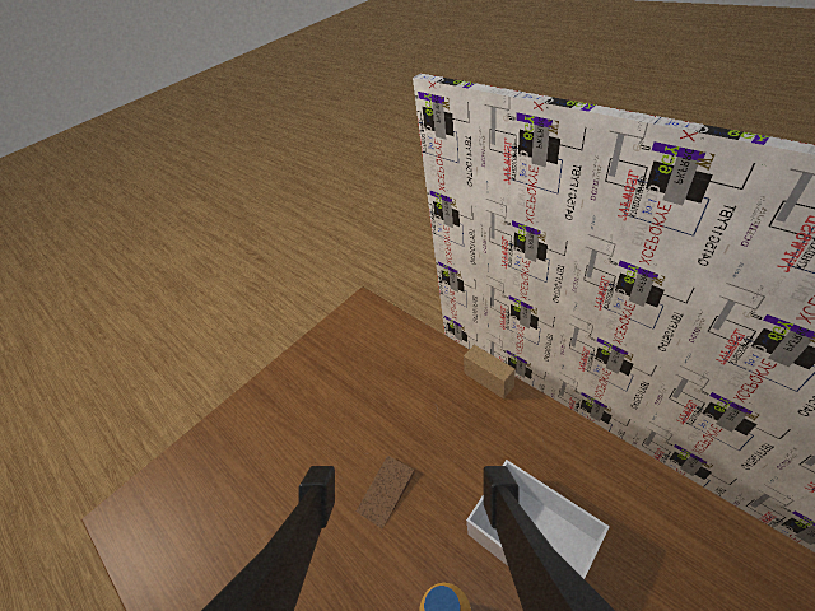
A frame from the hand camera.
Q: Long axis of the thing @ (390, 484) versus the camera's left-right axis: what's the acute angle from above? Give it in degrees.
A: 58
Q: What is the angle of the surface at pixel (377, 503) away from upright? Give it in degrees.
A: 82
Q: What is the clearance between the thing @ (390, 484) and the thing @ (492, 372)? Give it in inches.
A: 6
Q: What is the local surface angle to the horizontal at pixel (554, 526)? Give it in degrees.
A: 0
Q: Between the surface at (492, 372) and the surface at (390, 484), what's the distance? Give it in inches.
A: 8
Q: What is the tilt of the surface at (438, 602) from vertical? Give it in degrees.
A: 90
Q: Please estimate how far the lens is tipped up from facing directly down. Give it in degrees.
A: 43
